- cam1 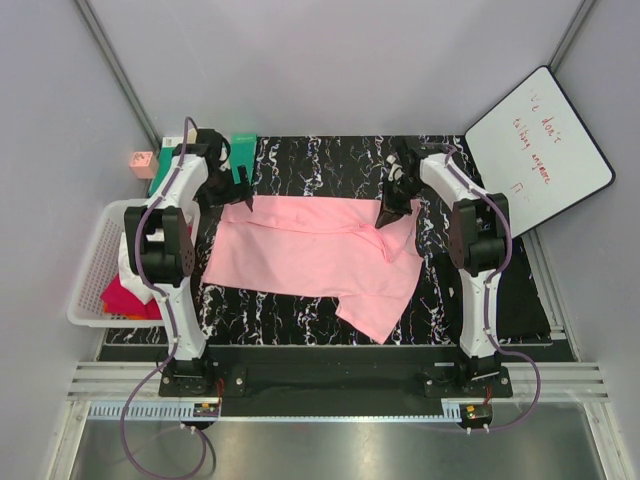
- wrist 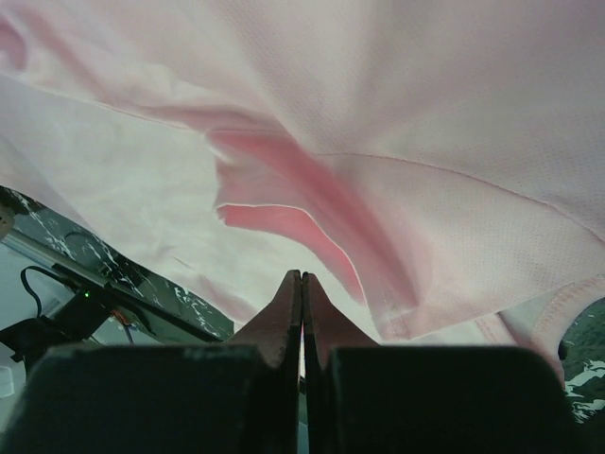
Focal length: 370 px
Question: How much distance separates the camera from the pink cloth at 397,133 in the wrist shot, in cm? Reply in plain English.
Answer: Depth: 15.0 centimeters.

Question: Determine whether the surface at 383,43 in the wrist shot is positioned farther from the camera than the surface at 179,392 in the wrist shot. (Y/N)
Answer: Y.

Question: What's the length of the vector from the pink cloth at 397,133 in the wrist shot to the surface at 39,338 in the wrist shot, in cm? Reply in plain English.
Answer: I get 57.5 centimeters.

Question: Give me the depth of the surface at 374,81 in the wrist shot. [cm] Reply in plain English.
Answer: 14.0 centimeters, roughly.

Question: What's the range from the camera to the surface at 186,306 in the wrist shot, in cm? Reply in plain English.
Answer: It's about 44.0 centimeters away.

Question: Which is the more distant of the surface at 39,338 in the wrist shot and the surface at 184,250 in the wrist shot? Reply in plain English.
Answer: The surface at 39,338 in the wrist shot lies farther out.

